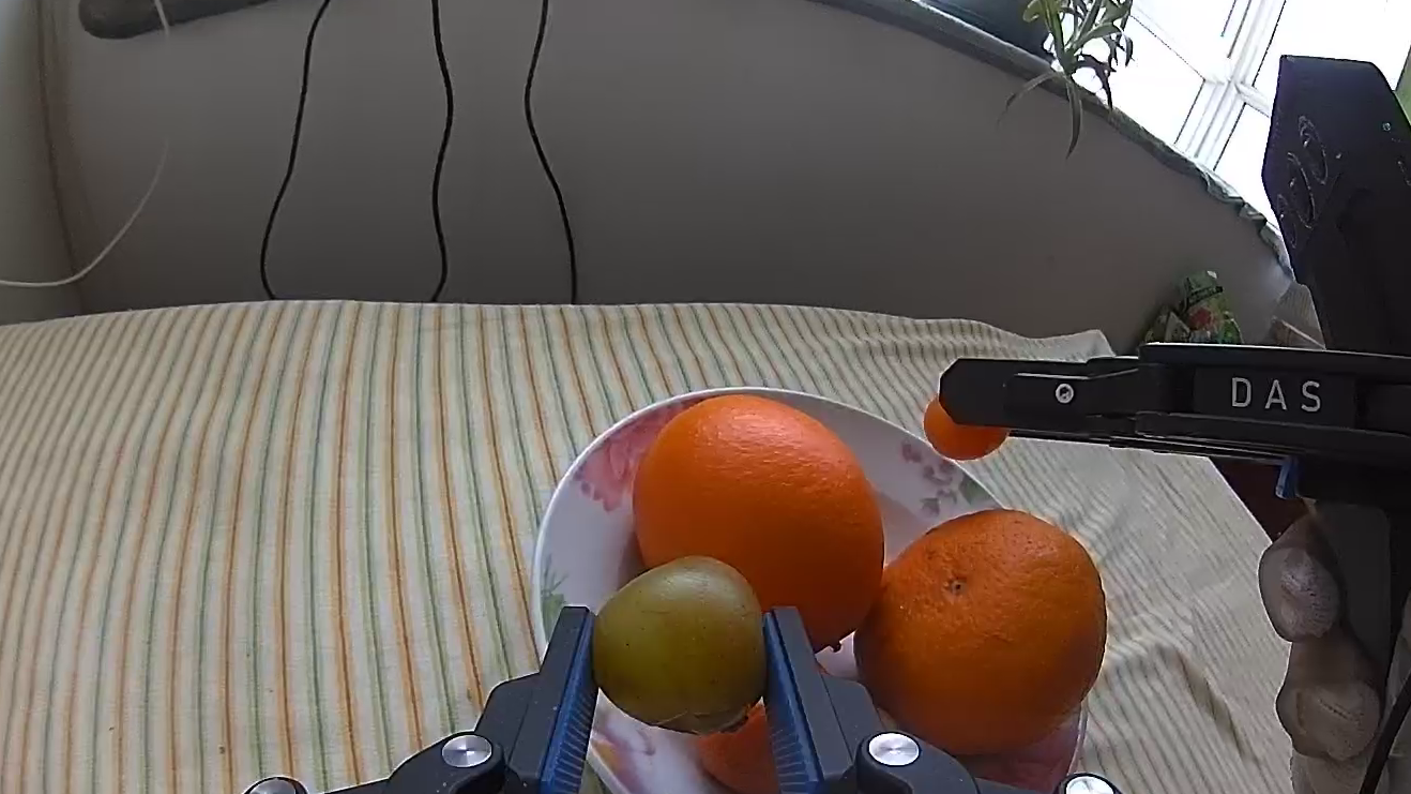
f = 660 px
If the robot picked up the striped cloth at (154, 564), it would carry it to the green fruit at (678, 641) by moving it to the right in the frame.
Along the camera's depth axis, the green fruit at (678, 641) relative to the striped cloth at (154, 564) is closer.
